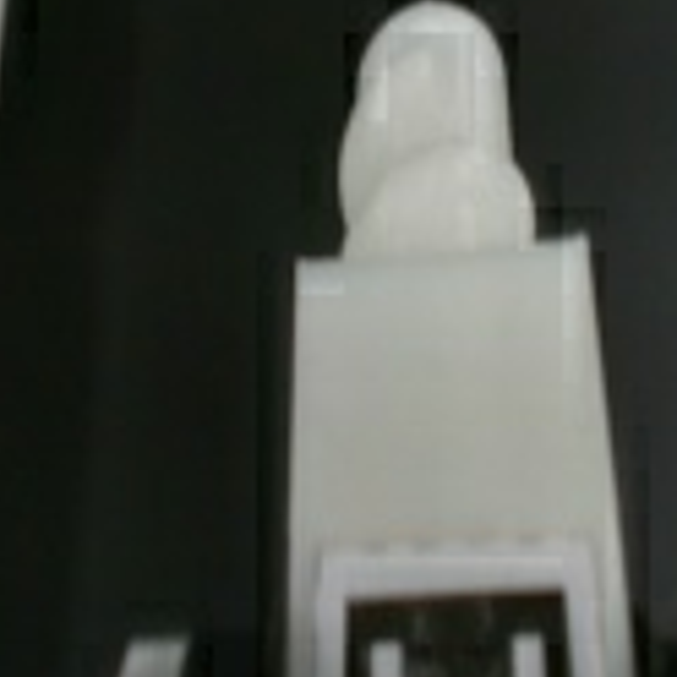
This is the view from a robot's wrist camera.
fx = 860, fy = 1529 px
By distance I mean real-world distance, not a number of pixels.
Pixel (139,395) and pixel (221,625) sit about 3.2 cm from each other.
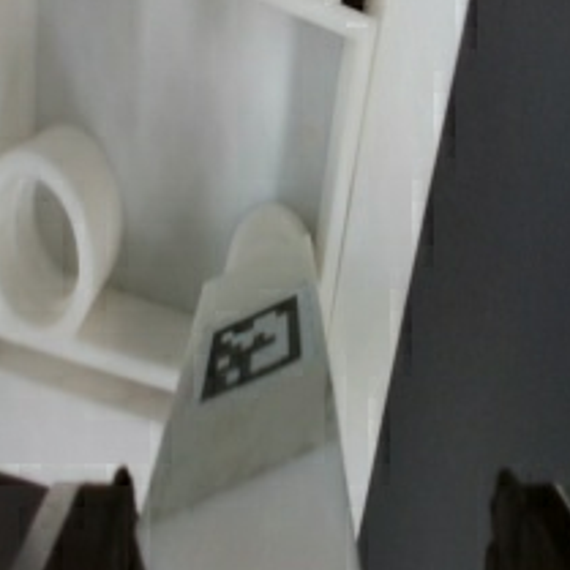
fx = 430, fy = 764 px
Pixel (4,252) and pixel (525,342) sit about 18.0 cm from each other.
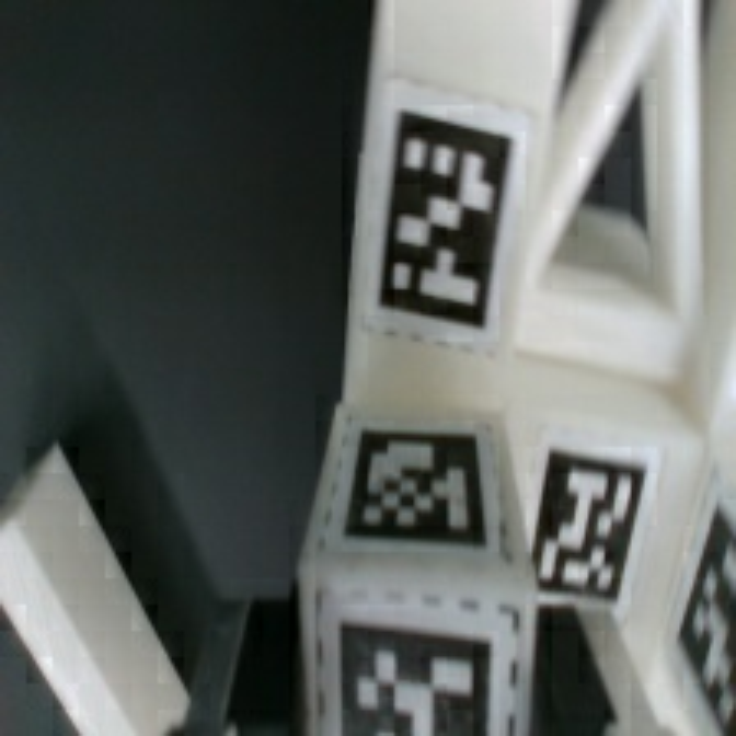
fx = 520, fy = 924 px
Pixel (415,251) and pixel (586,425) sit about 5.0 cm from each other.
